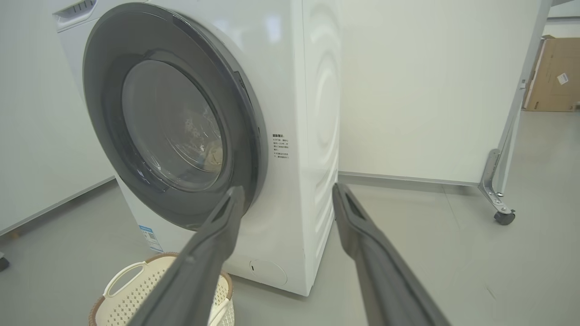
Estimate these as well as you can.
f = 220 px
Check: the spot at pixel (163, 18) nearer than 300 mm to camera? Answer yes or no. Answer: no
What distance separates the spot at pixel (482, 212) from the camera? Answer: approximately 890 mm
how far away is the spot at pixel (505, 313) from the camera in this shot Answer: approximately 533 mm
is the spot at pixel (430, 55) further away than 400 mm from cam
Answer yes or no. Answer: yes
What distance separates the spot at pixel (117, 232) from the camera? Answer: approximately 953 mm
